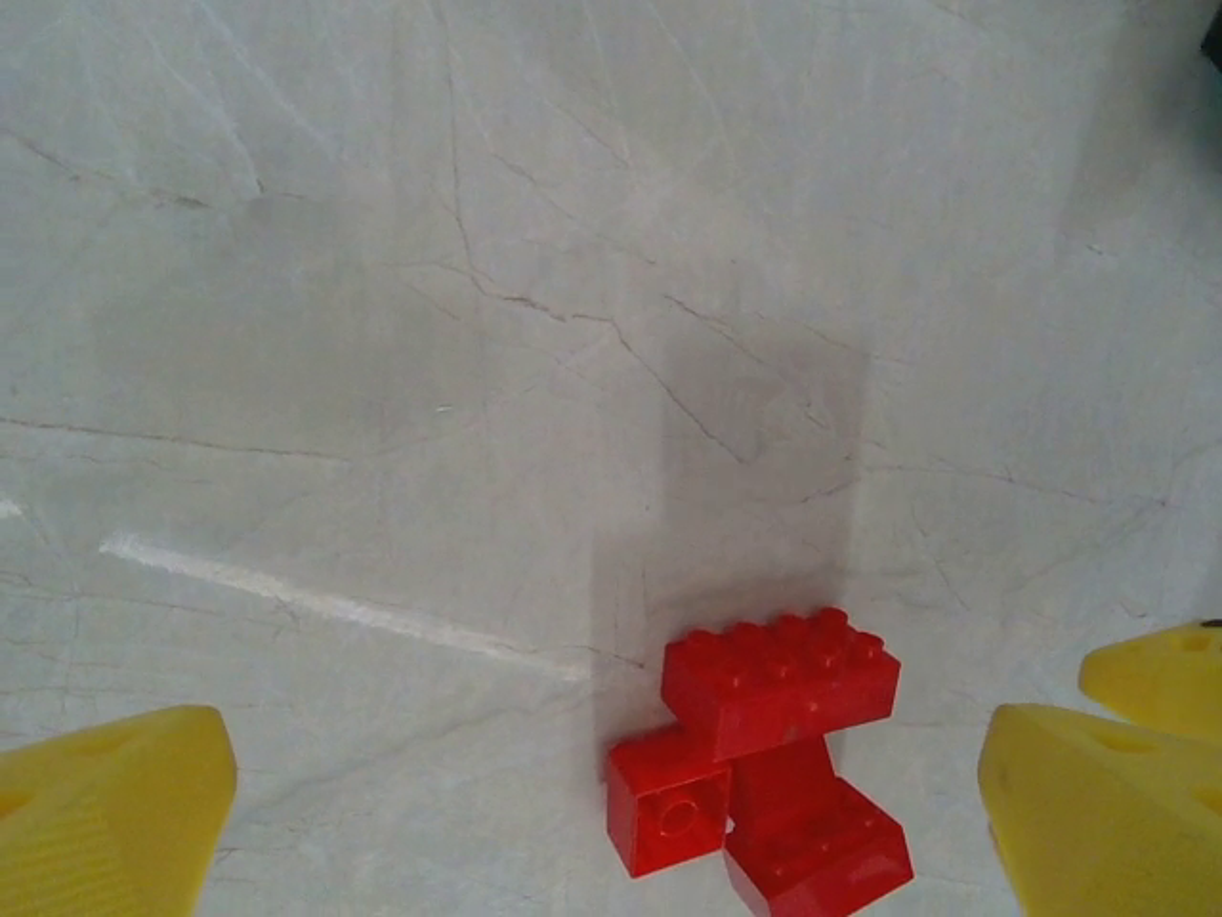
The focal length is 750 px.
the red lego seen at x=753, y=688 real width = 4 centimetres
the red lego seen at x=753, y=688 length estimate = 7 centimetres
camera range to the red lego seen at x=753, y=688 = 21 centimetres
